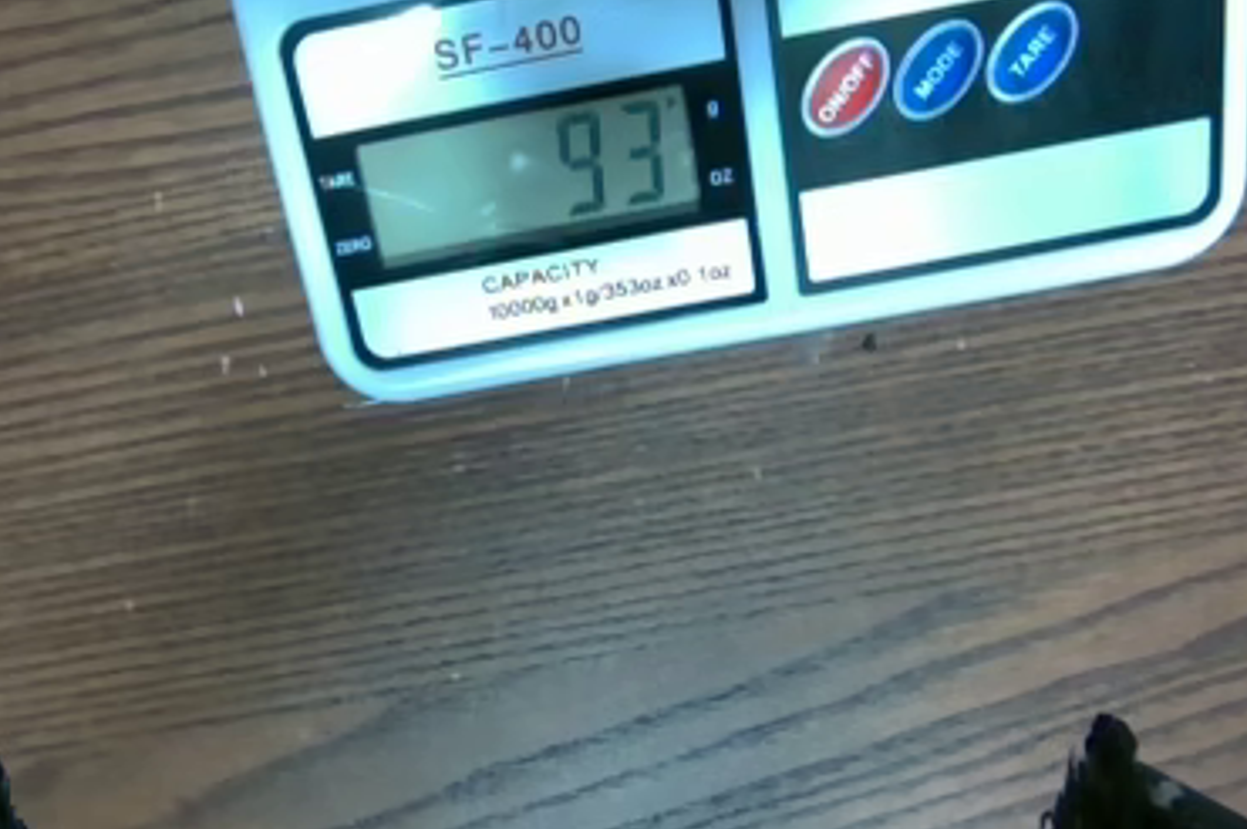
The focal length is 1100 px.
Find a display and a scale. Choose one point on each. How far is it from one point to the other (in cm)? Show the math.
Display: pixel (567, 166), depth ≈ 17.3 cm
Scale: pixel (726, 79), depth ≈ 16.8 cm
Gap across the image ≈ 2.7 cm
Depth gap = 17.3 - 16.8 = 0.5 cm
Straight-line distance = √(gap across the image² + depth gap²) = √(2.7² + 0.5²) = 2.7 cm
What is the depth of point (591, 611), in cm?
20.8
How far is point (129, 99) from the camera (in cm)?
18.9
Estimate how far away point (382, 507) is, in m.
0.204
